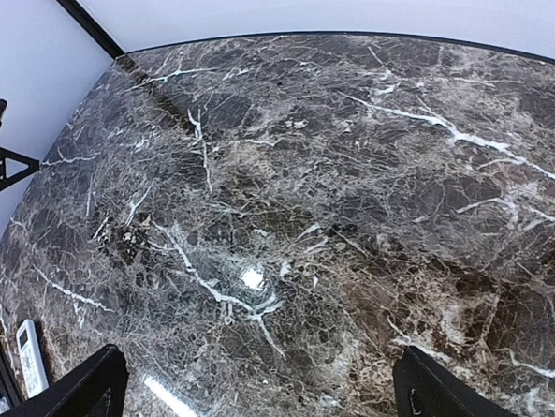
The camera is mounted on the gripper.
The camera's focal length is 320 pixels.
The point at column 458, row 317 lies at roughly twenty-one centimetres from the camera.
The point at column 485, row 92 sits twenty-eight centimetres from the camera.
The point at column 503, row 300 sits twenty centimetres from the camera.
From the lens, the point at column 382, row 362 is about twenty-two centimetres away.
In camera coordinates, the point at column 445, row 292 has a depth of twenty-two centimetres.
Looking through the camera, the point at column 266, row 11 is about forty-six centimetres away.
